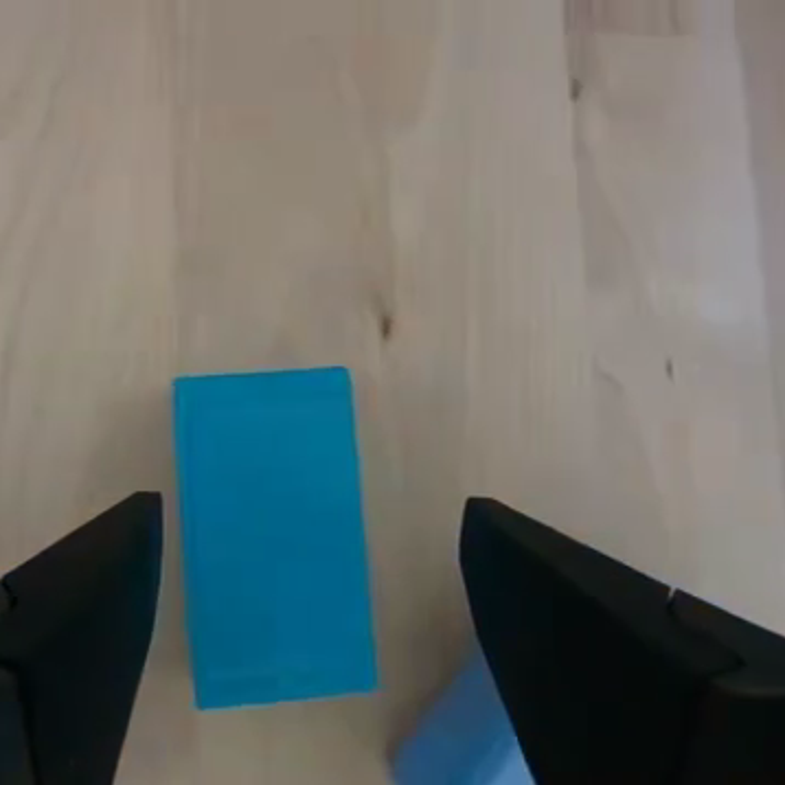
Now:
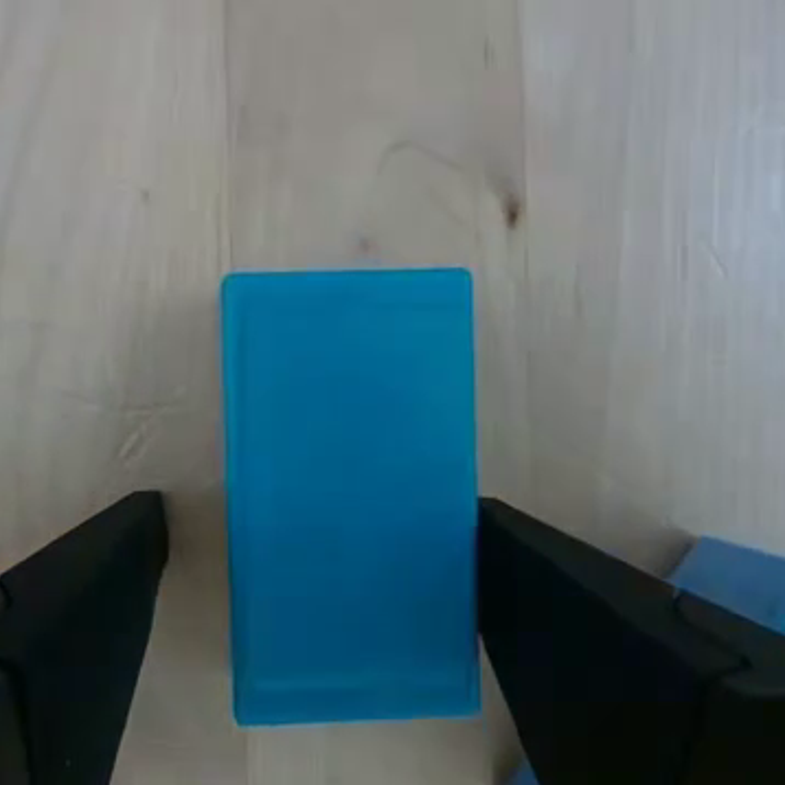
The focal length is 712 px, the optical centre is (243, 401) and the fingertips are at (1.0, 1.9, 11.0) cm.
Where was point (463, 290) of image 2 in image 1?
[345, 385]
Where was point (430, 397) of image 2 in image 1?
[319, 457]
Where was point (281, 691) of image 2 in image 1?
[228, 680]
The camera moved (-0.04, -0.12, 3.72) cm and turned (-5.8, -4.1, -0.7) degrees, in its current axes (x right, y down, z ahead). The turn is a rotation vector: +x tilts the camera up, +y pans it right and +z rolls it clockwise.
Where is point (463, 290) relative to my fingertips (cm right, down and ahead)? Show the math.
Match in image 1: (345, 385)
Lens distortion: small
Corrected for the turn = (345, 385) rotated by (5.8, 4.1, 0.7) degrees = (399, 313)
Shift in x = 399 - 463 = -64 px
Pixels from centre = 399 - 243 = 156 px
Depth = (focal length * move right - pixels from centre * move ahead) / shift = (712 * (-0.04) - 156 * 3.72) / (-64) = (-28.48 - 580.32) / (-64) = -608.8 / (-64) = 9.5 cm
Right of the camera = (x - centre x) * depth / focal length = (463 - 243) * 9.5 / 712 = 2.9 cm
Down from the camera = (y - centre y) * depth / focal length = (290 - 401) * 9.5 / 712 = -1.5 cm
Offset = (right, down, depth) - fingertips = (2.9, -1.5, 9.5) - (1.0, 1.9, 11.0) = (1.9, -3.4, -1.5) cm
If I closed now, would that point be between the fingertips? no
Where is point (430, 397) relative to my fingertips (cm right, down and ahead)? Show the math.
Match in image 1: (319, 457)
Lens distortion: small
Corrected for the turn = (319, 457) rotated by (5.8, 4.1, 0.7) degrees = (371, 386)
Shift in x = 371 - 430 = -59 px
Pixels from centre = 371 - 243 = 128 px
Depth = (focal length * move right - pixels from centre * move ahead) / shift = (712 * (-0.04) - 128 * 3.72) / (-59) = (-28.48 - 476.16) / (-59) = -504.64 / (-59) = 8.6 cm
Right of the camera = (x - centre x) * depth / focal length = (430 - 243) * 8.6 / 712 = 2.3 cm
Down from the camera = (y - centre y) * depth / focal length = (397 - 401) * 8.6 / 712 = 0.0 cm
Offset = (right, down, depth) - fingertips = (2.3, 0.0, 8.6) - (1.0, 1.9, 11.0) = (1.3, -1.9, -2.4) cm
If I closed now, would that point be between the fingertips? no
